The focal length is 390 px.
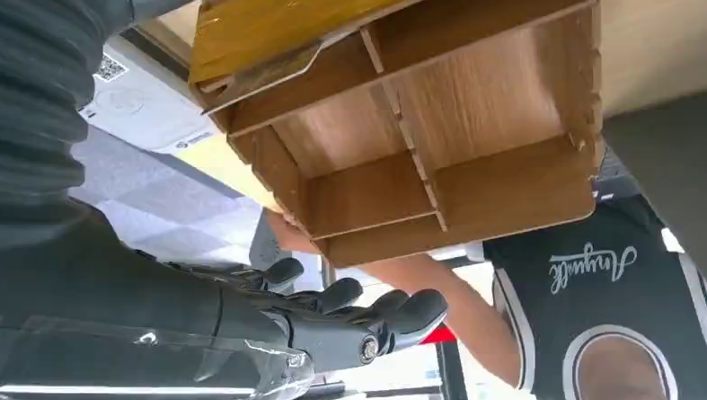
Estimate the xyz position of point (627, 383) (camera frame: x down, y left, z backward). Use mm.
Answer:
(322, -481, -686)

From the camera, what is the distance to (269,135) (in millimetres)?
273

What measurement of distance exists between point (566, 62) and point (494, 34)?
0.245 feet

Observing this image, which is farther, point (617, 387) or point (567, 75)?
point (617, 387)

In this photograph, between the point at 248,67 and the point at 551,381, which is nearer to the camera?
the point at 248,67

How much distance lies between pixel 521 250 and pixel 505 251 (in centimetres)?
3.5

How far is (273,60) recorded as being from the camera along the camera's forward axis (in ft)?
0.63

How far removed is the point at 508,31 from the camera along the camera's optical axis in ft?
0.60

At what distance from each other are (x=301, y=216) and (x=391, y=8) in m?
0.16

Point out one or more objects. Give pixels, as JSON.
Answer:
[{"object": "wooden organizer", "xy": [433, 133]}]

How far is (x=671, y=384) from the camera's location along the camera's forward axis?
2.309 ft

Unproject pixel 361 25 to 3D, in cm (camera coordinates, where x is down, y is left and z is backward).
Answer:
(-8.3, -0.4, -18.5)

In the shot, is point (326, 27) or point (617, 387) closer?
point (326, 27)

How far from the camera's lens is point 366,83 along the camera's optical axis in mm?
202

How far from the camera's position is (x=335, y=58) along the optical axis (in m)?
0.22

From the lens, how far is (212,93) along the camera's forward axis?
0.700 ft

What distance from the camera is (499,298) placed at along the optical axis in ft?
2.76

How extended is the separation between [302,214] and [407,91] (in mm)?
115
